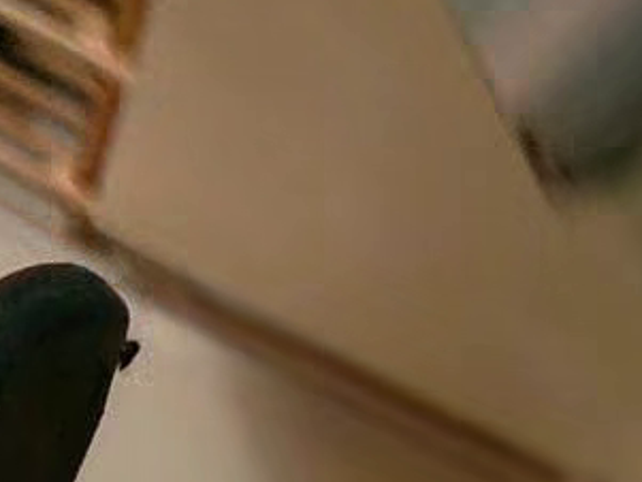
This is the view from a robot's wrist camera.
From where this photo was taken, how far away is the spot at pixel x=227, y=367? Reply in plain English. 0.870 meters from the camera.
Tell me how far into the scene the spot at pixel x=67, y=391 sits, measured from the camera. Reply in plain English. Roughly 0.087 meters.
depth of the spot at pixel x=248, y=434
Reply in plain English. Roughly 0.846 meters from the viewpoint.
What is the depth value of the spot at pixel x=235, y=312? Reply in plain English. I'd say 0.886 meters.
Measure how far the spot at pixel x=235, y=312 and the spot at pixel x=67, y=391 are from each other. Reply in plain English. I get 0.804 meters.
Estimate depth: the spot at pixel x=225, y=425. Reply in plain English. About 0.842 meters from the camera.
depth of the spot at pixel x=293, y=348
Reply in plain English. 0.894 meters, roughly.
